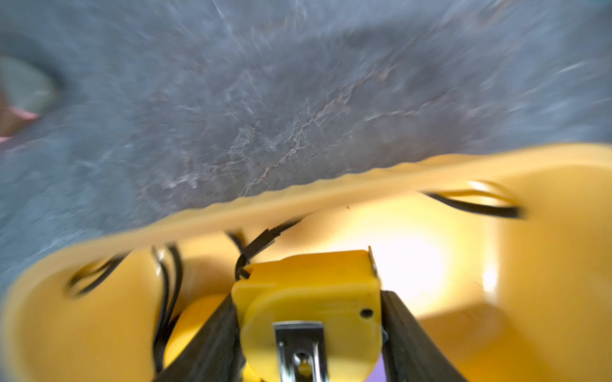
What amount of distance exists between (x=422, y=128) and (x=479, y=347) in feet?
0.494

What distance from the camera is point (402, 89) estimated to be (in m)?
0.115

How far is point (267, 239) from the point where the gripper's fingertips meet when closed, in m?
0.052

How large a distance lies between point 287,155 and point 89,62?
0.114 metres

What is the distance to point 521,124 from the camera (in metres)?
0.119

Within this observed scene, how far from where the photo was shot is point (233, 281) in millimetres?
142

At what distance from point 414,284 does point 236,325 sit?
118 mm

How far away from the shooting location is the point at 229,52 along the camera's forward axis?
0.112m

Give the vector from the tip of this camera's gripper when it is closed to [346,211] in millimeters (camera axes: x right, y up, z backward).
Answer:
(24, 36, -36)

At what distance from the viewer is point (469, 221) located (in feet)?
0.433

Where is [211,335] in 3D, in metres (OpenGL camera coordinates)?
(-0.032, -0.046, -0.071)

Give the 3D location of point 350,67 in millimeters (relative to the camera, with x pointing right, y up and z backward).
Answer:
(23, 59, -113)

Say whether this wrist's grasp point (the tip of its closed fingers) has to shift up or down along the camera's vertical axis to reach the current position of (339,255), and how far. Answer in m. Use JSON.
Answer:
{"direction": "up", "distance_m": 0.026}

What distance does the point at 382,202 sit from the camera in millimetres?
130

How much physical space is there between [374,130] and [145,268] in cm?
16.1

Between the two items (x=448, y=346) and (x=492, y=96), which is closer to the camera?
(x=492, y=96)

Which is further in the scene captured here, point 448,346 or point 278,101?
point 448,346

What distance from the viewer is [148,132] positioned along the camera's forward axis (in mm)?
121

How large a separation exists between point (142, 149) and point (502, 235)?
223mm

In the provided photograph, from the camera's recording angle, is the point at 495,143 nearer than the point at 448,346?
Yes

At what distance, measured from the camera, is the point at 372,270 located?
73 mm

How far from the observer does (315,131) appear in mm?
121

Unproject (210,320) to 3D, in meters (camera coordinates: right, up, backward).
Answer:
(-0.034, -0.045, -0.076)

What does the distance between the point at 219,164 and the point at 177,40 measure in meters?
0.062

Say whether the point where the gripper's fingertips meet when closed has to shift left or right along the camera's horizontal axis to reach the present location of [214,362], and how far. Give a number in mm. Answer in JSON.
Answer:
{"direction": "left", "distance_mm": 31}
